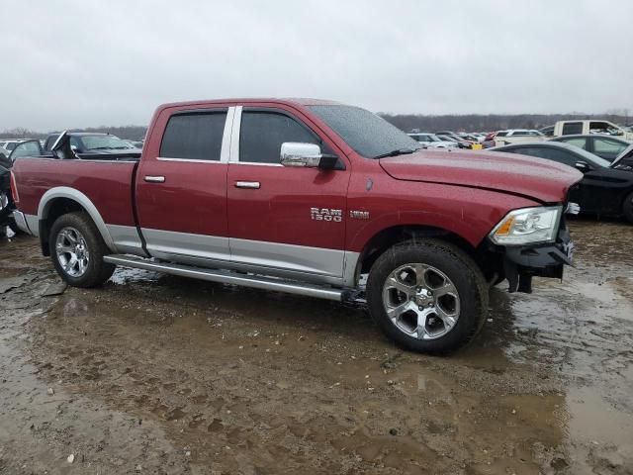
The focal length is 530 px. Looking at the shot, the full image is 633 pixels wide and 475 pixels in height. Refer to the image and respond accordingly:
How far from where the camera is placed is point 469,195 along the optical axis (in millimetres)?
3641

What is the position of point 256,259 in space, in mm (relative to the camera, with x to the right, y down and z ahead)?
(-519, 193, 4574)

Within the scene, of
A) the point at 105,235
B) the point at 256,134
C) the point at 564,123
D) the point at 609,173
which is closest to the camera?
the point at 256,134

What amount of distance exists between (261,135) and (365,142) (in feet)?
2.94

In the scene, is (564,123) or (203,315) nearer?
(203,315)

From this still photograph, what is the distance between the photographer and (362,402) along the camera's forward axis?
333cm

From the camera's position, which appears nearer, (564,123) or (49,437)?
(49,437)

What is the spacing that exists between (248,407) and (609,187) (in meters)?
7.75

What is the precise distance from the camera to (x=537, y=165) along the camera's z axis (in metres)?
4.28

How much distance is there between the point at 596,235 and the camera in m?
8.01

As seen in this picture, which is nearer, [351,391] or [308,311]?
[351,391]

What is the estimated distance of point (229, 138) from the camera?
464cm

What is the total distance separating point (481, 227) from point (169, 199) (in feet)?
9.16

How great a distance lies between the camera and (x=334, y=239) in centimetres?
413

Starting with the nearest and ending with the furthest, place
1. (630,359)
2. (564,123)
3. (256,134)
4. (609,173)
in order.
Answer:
(630,359) → (256,134) → (609,173) → (564,123)

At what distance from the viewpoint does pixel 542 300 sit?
16.8 feet

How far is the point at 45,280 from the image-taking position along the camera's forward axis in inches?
247

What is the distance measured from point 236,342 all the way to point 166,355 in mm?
558

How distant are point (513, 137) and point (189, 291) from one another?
89.6ft

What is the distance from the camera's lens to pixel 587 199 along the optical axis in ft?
29.1

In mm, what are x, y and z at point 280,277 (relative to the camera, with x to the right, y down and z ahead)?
(-310, 344, 4527)

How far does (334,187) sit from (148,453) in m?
2.23

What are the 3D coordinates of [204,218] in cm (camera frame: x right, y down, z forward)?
(-100, -17, 470)
